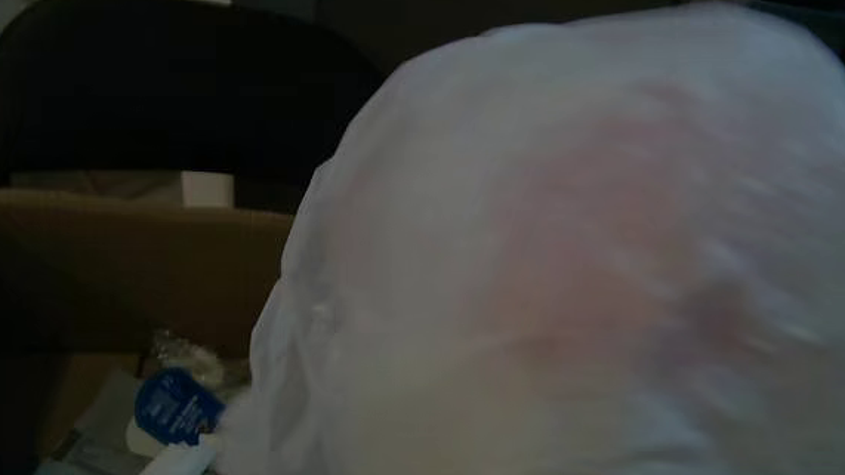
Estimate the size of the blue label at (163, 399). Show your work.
Actual size: about 6.2 cm
Edge pixels: (144, 382), (200, 432)
Size in pixels = sqrt((200 - 144)^2 + (432 - 382)^2) = 75 px
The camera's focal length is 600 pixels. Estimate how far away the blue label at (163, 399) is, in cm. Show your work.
Depth = focal length * actual size / size in pixels = 600 * 6.2 / 75 = 49.6 cm
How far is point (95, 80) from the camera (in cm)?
57.6
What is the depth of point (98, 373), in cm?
57.5
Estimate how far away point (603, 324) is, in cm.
7.1
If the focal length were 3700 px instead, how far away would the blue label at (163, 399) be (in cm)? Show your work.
Depth = focal length * actual size / size in pixels = 3700 * 6.2 / 75 = 305.9 cm
